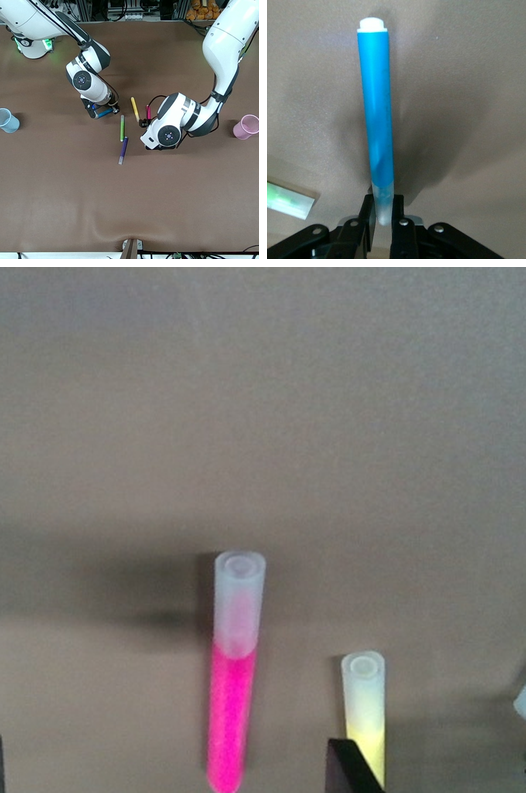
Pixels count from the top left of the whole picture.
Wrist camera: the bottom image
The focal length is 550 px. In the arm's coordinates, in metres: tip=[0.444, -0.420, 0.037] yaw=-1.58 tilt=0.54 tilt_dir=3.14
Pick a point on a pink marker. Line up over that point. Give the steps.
Pink marker: pixel (231, 695)
Where the gripper would land: (169, 653)
Offset right in the image ≈ 0.022 m
Offset up in the image ≈ -0.011 m
Image right, in the arm's axes = (cos(yaw), sin(yaw)) = (cos(-1.58), sin(-1.58)) = (-0.009, -1.000)
Image up, in the arm's axes = (-sin(yaw), cos(yaw)) = (1.000, -0.009)
Move = offset right · image right + offset up · image up = 0.022 · (-0.009, -1.000) + (-0.011) · (1.000, -0.009) = (-0.011, -0.022) m
Target = tip + move = (0.444, -0.420) + (-0.011, -0.022) = (0.433, -0.442) m
Distance to move = √((-0.011)² + (-0.022)²) = 0.025 m
Lined up already (within 0.02 m)? 0.025 ≥ 0.02, so no
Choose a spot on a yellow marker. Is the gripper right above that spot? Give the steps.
Yellow marker: pixel (364, 707)
Where the gripper would land: (169, 653)
Offset right in the image ≈ 0.075 m
Offset up in the image ≈ -0.025 m
Image right, in the arm's axes = (cos(yaw), sin(yaw)) = (cos(-1.58), sin(-1.58)) = (-0.009, -1.000)
Image up, in the arm's axes = (-sin(yaw), cos(yaw)) = (1.000, -0.009)
Move = offset right · image right + offset up · image up = 0.075 · (-0.009, -1.000) + (-0.025) · (1.000, -0.009) = (-0.026, -0.075) m
Target = tip + move = (0.444, -0.420) + (-0.026, -0.075) = (0.418, -0.495) m
Distance to move = √((-0.026)² + (-0.075)²) = 0.079 m
Lined up (within 0.02 m)? 0.079 ≥ 0.02, so no
